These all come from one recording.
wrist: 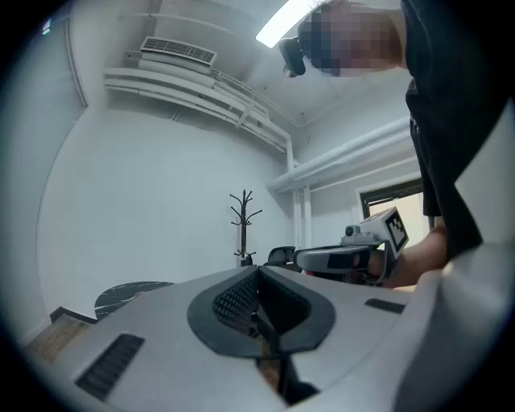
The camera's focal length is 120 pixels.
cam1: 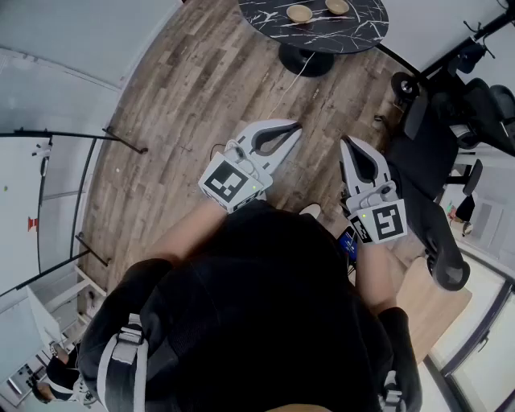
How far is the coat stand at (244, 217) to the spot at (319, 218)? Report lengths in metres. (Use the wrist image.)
Best guess: 1.06 metres.
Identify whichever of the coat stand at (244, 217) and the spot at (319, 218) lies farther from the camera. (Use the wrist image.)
The spot at (319, 218) is farther.
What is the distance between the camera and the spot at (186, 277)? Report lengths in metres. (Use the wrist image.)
Close to 1.09 metres.
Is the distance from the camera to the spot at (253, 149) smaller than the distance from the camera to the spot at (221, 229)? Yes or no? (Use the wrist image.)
no
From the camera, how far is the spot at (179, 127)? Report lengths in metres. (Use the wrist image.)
I'd estimate 1.29 metres.
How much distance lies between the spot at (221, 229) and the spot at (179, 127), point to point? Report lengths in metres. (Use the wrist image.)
About 1.47 metres, straight-line.
